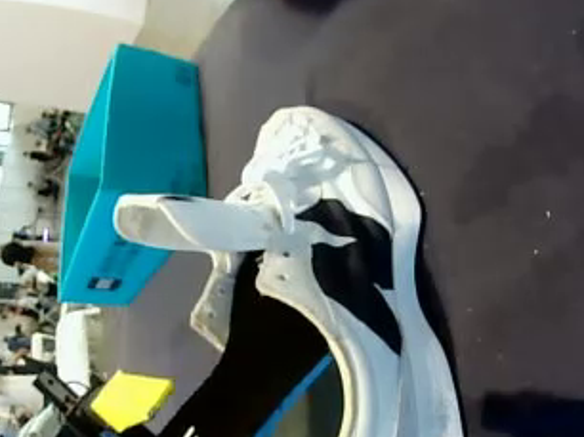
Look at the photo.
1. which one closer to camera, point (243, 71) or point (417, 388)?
point (417, 388)
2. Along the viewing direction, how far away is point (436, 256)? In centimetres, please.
24.0 cm
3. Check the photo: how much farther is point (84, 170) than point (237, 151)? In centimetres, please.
31.8 cm
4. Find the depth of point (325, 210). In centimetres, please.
23.7 cm
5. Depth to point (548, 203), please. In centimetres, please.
18.8 cm
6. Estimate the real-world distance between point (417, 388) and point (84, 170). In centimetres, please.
80.5 cm
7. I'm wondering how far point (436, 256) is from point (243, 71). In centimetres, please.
36.1 cm
